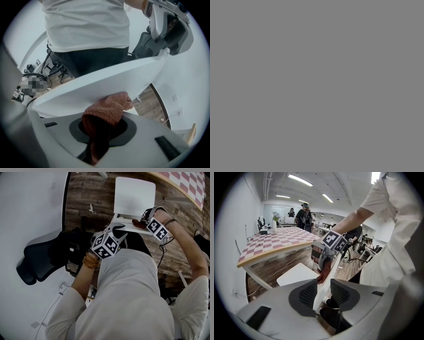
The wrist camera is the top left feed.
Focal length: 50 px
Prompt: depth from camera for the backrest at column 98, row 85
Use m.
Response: 0.053 m

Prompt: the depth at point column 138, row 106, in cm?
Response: 70.3 cm

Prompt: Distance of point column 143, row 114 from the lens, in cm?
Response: 62.7 cm

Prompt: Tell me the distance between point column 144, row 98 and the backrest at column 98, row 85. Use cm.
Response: 105.2 cm

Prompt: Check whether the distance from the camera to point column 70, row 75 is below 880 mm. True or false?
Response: false

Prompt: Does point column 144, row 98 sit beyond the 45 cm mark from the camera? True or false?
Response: true

